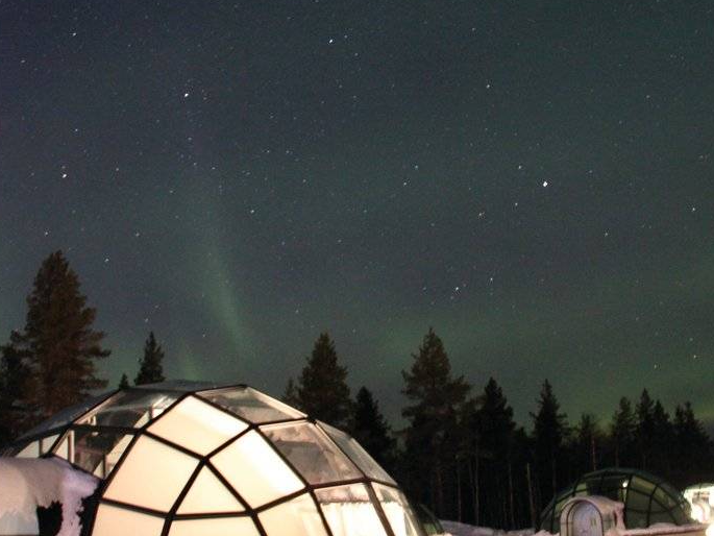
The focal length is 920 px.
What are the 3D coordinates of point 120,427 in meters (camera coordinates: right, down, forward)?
(-3.25, 2.20, 12.57)

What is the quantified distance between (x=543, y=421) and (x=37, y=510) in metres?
62.2

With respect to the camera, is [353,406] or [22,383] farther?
[353,406]

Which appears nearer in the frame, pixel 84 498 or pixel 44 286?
pixel 84 498

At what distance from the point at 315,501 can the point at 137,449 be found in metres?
2.43

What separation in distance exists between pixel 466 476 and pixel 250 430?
2175 inches

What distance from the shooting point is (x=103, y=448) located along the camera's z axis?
12357 millimetres

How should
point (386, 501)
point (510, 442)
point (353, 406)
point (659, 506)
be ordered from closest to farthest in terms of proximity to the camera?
point (386, 501) → point (659, 506) → point (353, 406) → point (510, 442)

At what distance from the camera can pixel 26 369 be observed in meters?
41.6

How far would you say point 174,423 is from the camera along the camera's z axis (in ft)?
40.6

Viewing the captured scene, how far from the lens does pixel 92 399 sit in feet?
45.5

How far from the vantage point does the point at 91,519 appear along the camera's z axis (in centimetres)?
1129

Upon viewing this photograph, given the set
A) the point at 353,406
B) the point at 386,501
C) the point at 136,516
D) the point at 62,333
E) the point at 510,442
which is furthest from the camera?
the point at 510,442

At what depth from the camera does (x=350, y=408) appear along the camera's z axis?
170 feet

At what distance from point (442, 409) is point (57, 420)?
46046 mm

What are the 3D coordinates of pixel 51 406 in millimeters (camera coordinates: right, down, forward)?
(-13395, 6094, 40244)

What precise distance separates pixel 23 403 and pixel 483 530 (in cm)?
2322

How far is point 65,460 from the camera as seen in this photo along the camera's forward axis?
1220 cm

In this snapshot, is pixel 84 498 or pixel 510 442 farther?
pixel 510 442

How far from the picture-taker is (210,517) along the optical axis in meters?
11.2

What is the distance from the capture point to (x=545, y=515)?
1414 inches

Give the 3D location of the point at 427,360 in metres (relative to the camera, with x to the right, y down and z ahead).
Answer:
(4.58, 5.99, 58.79)

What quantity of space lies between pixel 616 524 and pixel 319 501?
19.5 m
